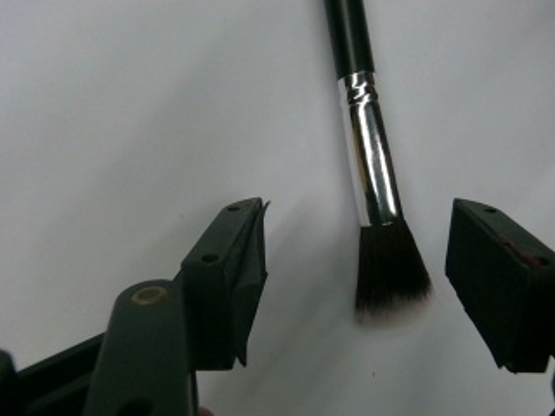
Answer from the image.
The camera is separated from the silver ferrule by eleven centimetres.
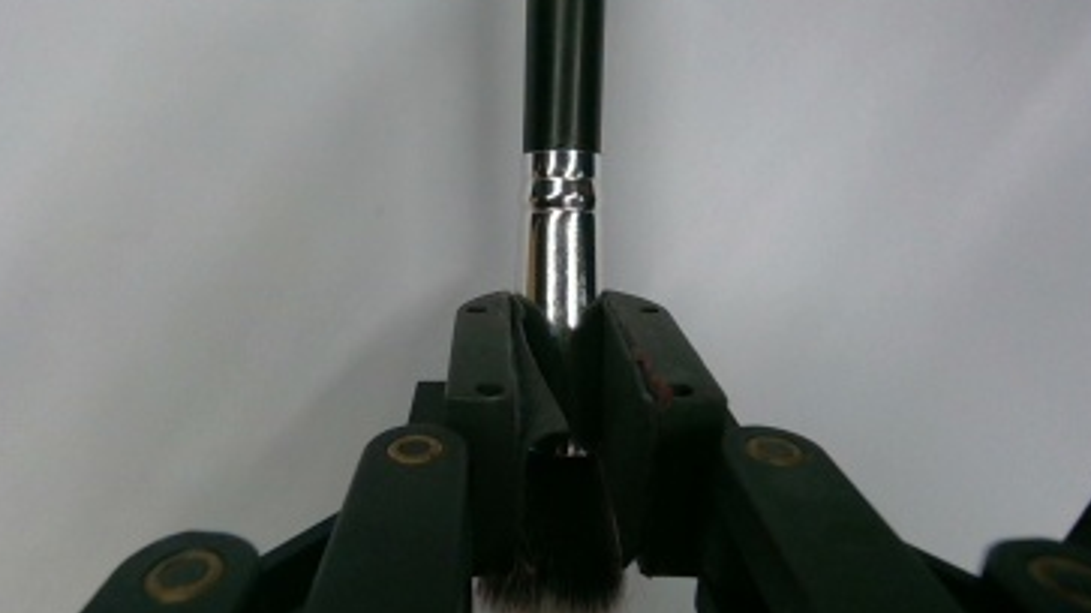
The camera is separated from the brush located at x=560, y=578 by nine centimetres.
